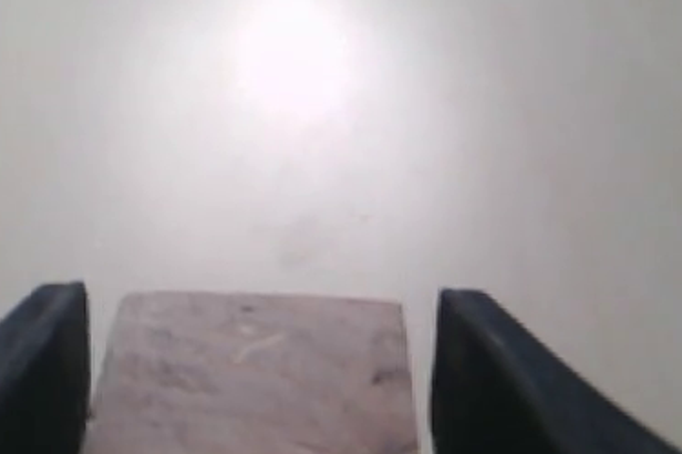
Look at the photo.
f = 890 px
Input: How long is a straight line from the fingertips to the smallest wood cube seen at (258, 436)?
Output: 20 mm
